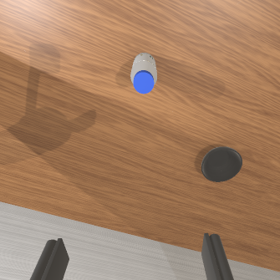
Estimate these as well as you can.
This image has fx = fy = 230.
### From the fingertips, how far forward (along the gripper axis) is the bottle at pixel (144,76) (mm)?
Roughly 276 millimetres.

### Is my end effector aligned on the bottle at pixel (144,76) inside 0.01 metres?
Nope.

